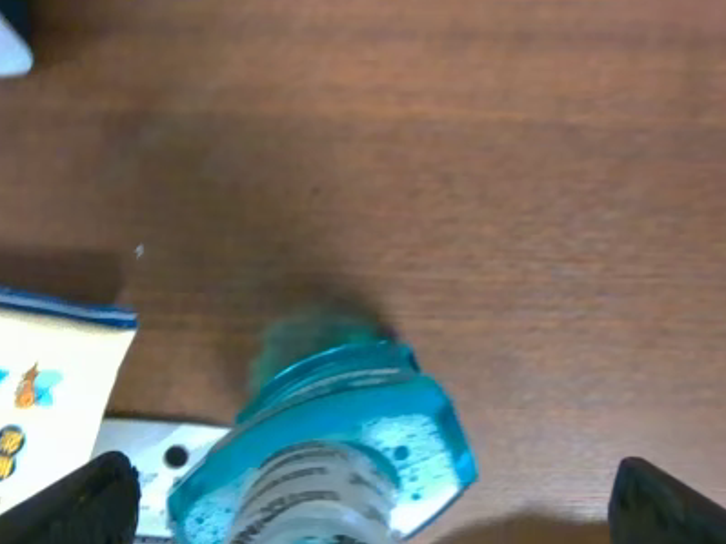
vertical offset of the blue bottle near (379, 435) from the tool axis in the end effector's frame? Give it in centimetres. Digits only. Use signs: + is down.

5

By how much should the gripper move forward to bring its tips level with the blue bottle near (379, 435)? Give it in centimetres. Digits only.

7

